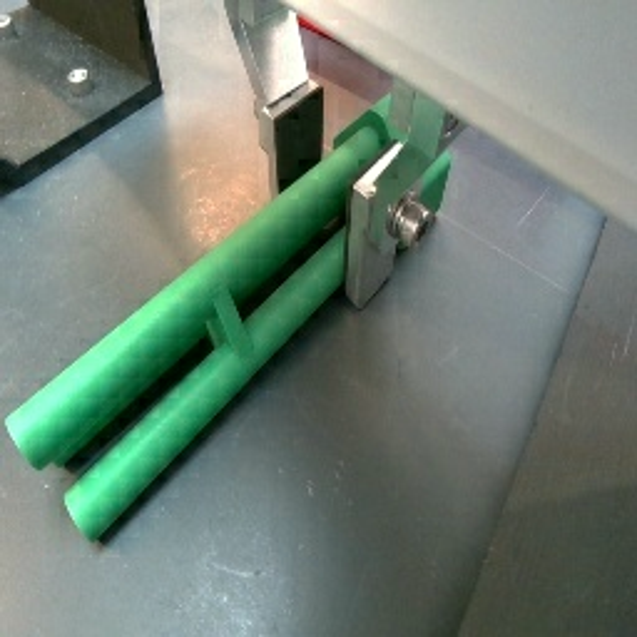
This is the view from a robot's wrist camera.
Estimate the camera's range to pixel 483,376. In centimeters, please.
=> 12.7 centimeters.
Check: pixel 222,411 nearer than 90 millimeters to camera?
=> No.
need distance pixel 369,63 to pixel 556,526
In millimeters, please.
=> 209 millimeters.
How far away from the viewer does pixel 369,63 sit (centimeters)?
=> 23.1 centimeters.
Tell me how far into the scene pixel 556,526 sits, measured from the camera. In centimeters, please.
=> 8.7 centimeters.
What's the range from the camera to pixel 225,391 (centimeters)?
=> 11.3 centimeters.
